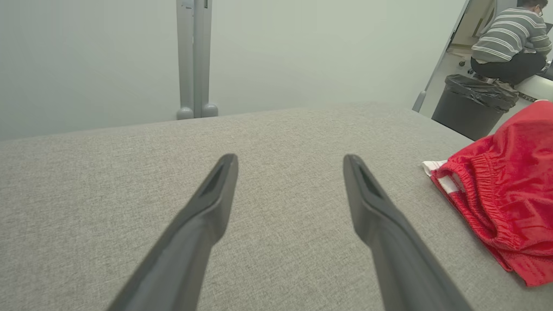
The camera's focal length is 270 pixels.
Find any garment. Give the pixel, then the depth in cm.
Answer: x=537, y=189, 25.0 centimeters
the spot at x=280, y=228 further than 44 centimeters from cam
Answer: No
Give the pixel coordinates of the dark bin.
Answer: x=472, y=105
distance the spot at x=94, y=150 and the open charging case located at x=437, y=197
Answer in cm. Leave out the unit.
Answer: No open charging case in this image
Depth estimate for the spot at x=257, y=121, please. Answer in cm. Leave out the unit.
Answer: 39.7
